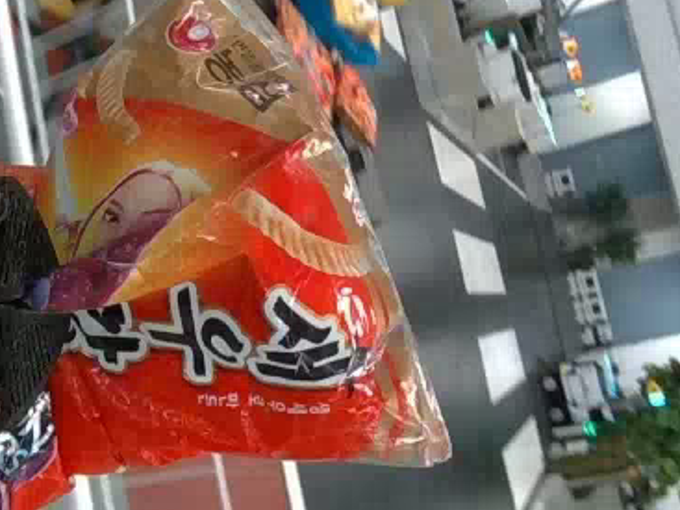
How far off is pixel (278,23) from whoever took this picture?
1.36 m

Let me know the depth of pixel (340,136).
1.55 m

Out of pixel (343,45) and pixel (2,82), which is closer in?
Pixel (2,82)

In this picture, how far from the camera is pixel (338,101)?
1.50 m

